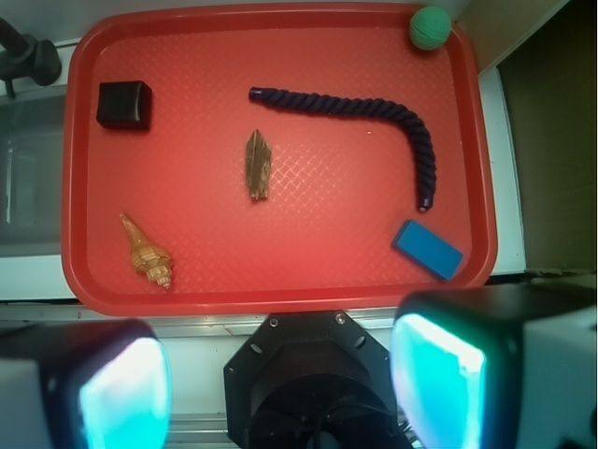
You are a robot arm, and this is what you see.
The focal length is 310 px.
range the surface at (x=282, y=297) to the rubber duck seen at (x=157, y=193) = not visible
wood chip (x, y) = (x=259, y=166)
